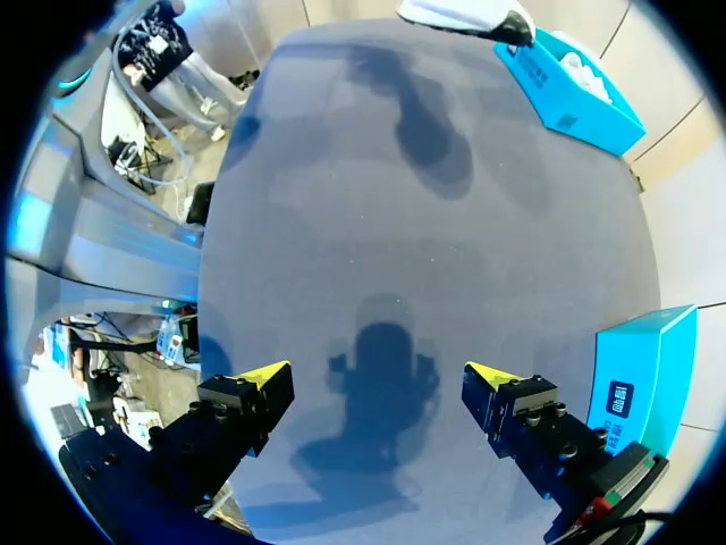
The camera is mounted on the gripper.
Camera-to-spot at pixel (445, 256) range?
11.7 in.
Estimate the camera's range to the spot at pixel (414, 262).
11.7 in.
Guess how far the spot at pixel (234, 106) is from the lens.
44.4 in.
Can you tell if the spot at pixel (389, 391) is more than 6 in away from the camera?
Yes.
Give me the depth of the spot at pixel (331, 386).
10.9 in.
